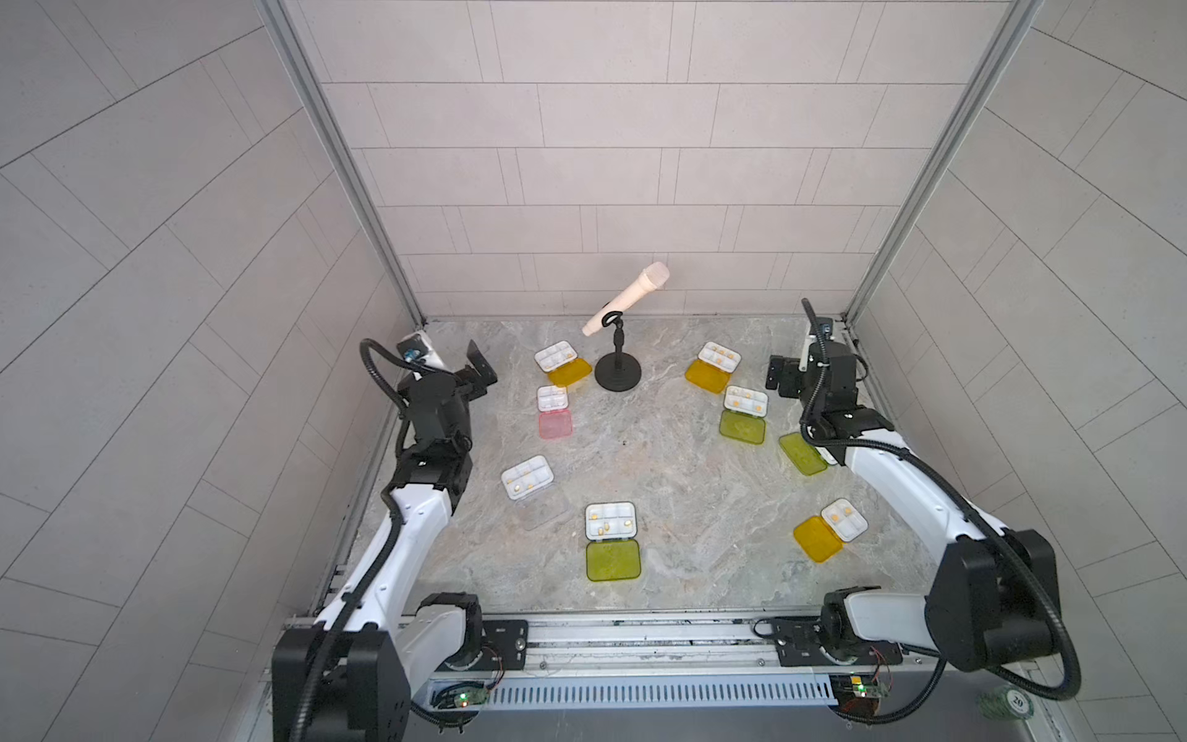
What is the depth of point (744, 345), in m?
1.173
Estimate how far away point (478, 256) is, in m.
1.116
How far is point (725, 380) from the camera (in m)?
1.098
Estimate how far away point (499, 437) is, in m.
0.991
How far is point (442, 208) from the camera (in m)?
1.017
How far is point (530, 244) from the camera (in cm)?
109.9
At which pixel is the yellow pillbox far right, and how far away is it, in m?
(711, 370), 1.101 m
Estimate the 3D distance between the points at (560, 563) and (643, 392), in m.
0.419
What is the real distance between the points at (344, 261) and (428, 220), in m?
0.208
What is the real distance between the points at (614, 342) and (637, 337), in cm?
18.2
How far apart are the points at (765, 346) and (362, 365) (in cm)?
93.5
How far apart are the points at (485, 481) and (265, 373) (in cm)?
42.1
